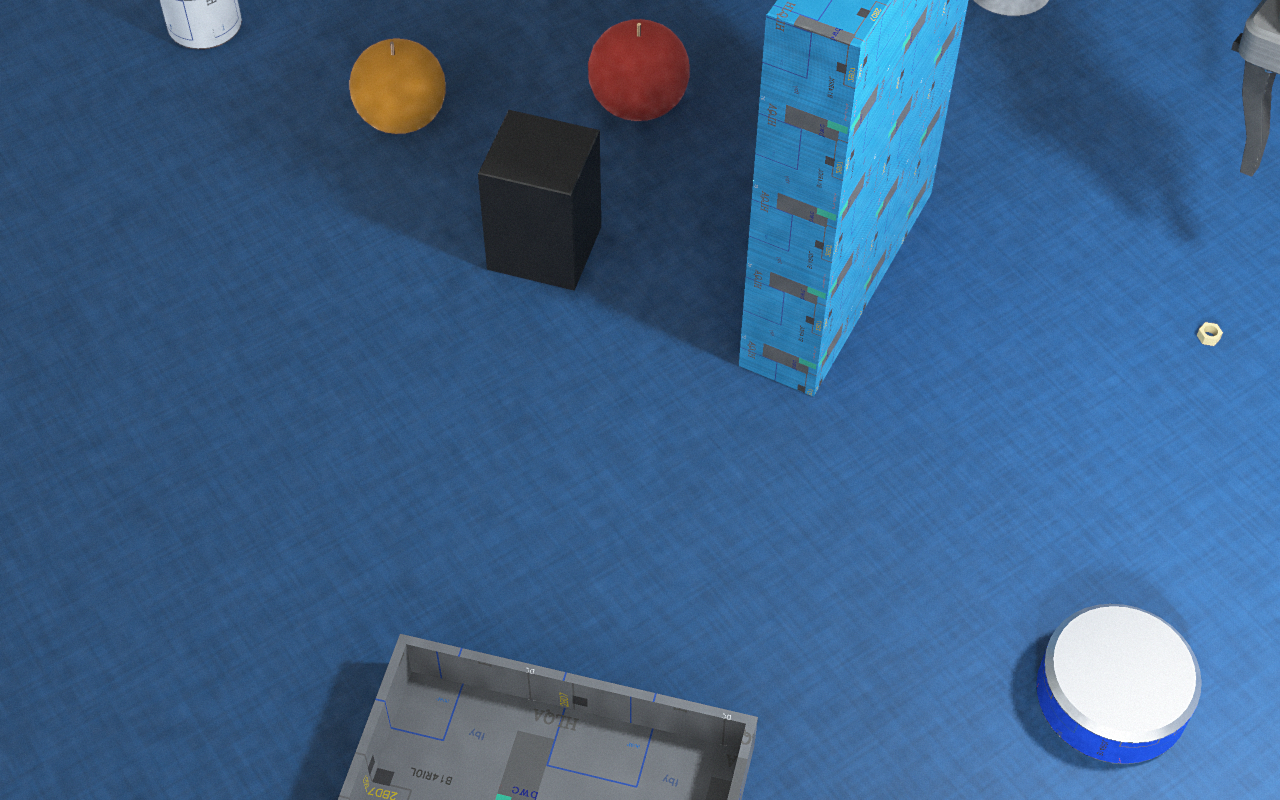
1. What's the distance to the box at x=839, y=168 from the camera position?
Roughly 1.010 metres from the viewpoint.
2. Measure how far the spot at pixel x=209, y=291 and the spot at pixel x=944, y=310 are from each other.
approx 0.478 metres
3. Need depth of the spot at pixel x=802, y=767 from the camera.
The spot at pixel x=802, y=767 sits about 1.031 metres away.
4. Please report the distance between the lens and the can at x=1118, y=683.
Approximately 1.022 metres.
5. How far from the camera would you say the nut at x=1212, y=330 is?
Around 1.207 metres.
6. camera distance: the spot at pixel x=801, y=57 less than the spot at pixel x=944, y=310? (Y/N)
Y
